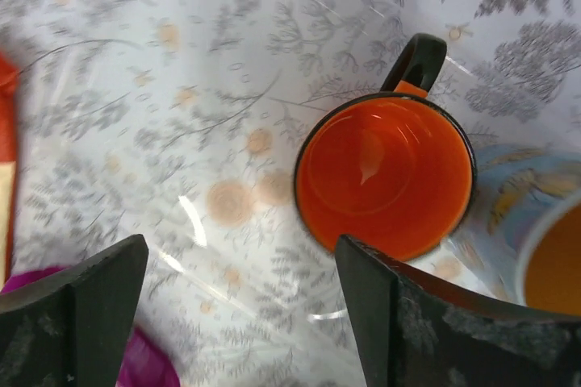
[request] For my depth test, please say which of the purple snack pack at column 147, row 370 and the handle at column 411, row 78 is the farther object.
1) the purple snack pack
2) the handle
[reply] 1)
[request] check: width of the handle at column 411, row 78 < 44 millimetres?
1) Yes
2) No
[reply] 1)
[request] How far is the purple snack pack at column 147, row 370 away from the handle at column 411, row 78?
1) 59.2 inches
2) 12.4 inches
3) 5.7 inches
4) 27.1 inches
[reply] 2)
